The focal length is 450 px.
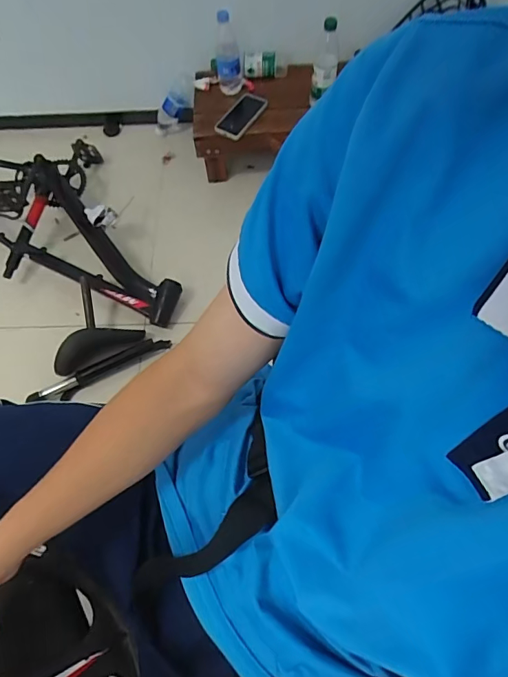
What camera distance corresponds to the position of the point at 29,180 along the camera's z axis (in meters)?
1.272

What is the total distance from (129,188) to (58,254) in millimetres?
331

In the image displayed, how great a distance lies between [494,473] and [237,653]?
278 millimetres

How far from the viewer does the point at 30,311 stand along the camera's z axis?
1.193 meters

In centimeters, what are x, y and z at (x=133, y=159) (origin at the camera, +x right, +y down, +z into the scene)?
(-38.8, -57.4, 143.9)

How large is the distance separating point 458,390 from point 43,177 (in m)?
1.333

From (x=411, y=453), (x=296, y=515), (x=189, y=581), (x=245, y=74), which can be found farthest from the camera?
(x=245, y=74)

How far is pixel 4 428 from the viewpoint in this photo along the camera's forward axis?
58.8cm

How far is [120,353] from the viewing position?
109.6 cm

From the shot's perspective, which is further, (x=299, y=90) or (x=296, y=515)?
(x=299, y=90)

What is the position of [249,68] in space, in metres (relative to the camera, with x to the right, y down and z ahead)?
(-0.013, -0.808, 1.340)

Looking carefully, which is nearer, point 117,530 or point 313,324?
point 313,324

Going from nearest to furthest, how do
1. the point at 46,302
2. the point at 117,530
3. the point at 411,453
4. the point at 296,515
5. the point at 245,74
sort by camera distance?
the point at 411,453
the point at 296,515
the point at 117,530
the point at 46,302
the point at 245,74

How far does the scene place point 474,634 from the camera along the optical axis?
0.261 metres

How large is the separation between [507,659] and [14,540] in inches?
14.60

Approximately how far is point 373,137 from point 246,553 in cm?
31.8

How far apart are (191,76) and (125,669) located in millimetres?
1547

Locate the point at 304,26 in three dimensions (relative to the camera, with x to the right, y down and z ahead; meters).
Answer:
(0.146, -0.904, 1.297)

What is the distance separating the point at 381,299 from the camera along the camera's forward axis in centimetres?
24.6

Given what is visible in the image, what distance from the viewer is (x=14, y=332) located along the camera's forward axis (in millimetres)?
1177

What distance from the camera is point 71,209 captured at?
124.8cm

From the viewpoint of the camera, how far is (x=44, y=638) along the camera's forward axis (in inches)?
19.38
